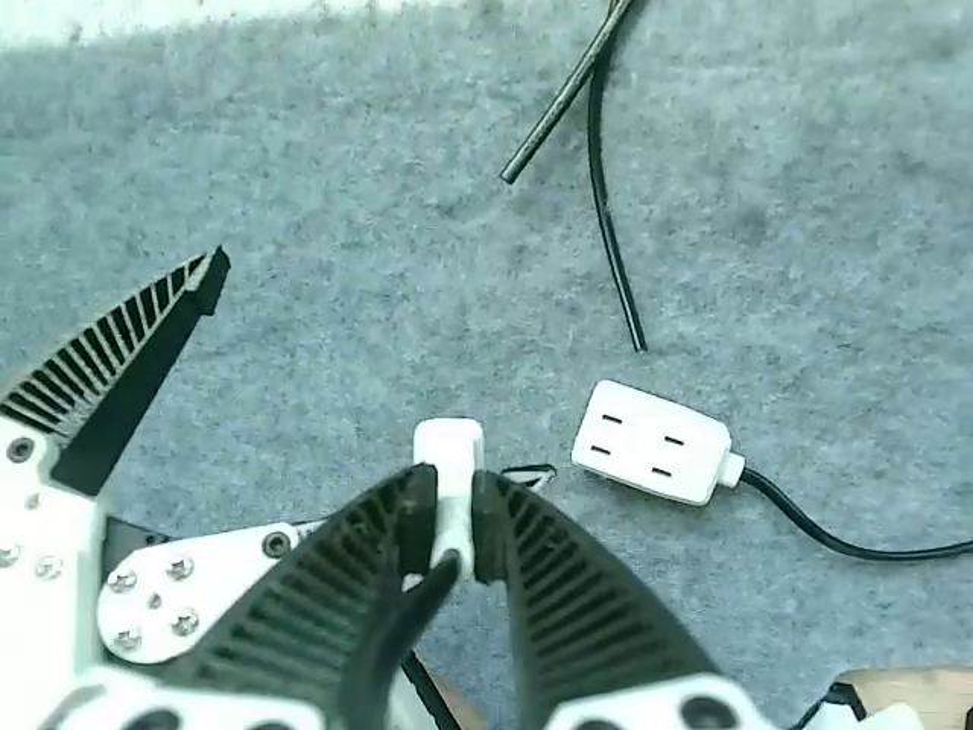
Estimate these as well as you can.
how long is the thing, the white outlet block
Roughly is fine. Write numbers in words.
two inches
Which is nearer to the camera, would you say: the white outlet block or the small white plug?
the small white plug
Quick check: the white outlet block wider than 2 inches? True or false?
false
